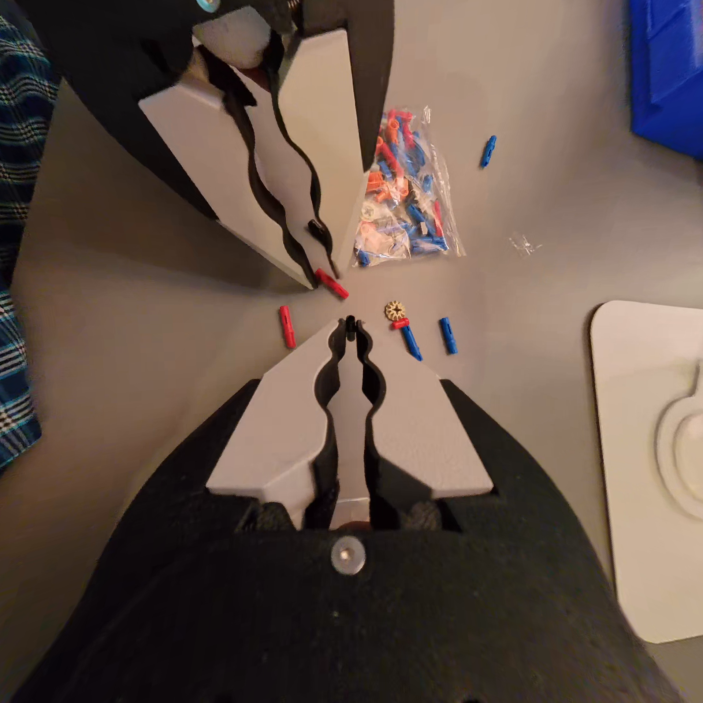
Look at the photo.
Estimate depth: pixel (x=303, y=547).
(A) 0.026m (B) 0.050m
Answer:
(B)
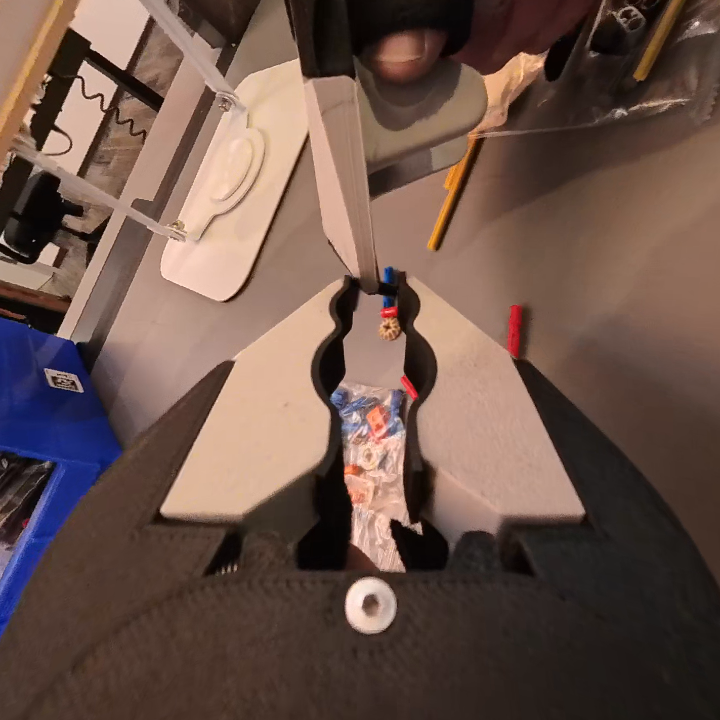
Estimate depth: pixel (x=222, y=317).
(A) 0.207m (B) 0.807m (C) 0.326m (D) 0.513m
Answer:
(C)
